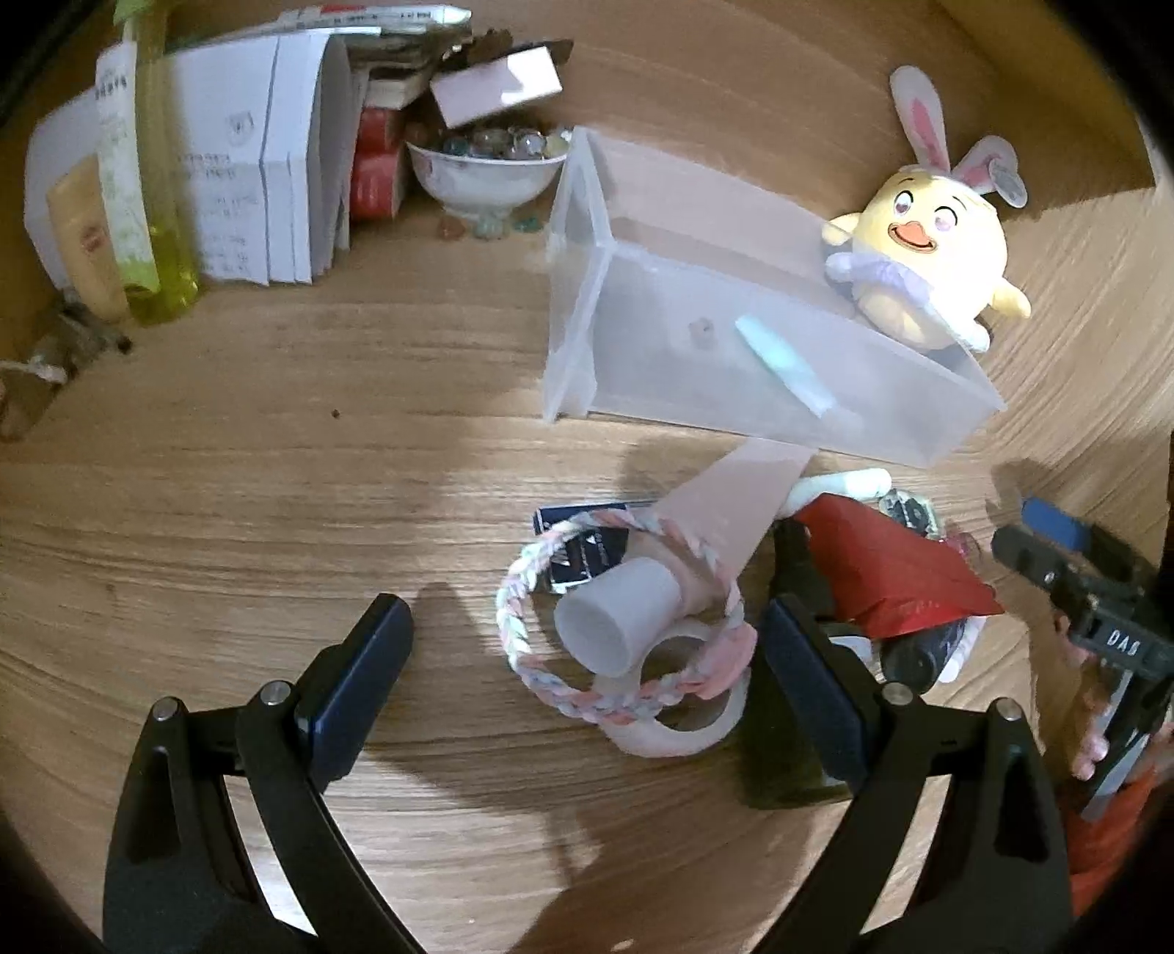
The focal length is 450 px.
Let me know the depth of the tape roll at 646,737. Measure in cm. 9.5 centimeters
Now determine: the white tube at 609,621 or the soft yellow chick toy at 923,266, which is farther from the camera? the soft yellow chick toy
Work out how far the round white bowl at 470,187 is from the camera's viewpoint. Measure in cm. 21.6 centimeters
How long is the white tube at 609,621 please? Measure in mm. 29 millimeters
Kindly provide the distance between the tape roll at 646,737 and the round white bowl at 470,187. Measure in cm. 27.1 centimeters
